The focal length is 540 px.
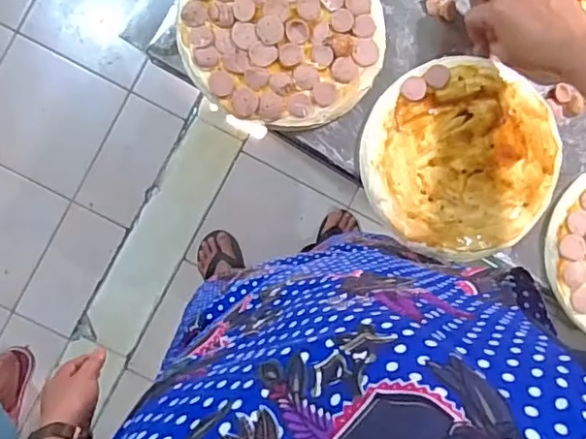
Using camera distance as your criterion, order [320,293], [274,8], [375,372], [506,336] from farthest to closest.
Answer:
[274,8]
[320,293]
[506,336]
[375,372]

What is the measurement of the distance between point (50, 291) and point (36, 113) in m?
0.448

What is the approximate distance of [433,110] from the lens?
0.536 m

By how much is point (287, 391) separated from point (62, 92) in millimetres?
1344

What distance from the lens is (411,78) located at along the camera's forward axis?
535 millimetres

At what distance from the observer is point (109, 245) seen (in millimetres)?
1397

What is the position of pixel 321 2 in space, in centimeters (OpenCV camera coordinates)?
(2.9, -21.9, 52.7)

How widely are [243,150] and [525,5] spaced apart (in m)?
0.966

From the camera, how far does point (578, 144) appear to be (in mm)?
572

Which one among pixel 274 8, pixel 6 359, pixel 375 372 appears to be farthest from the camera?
pixel 6 359

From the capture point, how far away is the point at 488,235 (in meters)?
0.548

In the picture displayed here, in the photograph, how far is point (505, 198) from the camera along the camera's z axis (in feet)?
1.786

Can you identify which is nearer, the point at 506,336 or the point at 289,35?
the point at 506,336

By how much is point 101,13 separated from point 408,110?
1.102 metres

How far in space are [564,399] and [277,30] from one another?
0.435 meters

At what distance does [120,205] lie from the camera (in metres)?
1.382

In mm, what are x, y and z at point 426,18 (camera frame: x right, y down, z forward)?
(142, -214, 553)

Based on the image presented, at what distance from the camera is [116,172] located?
137.8 cm

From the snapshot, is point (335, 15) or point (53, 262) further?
point (53, 262)

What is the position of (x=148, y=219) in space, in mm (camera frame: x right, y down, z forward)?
(-362, -2, 1385)

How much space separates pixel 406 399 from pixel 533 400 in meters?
0.047

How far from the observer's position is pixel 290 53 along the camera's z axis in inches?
20.77

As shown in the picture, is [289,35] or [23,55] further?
[23,55]
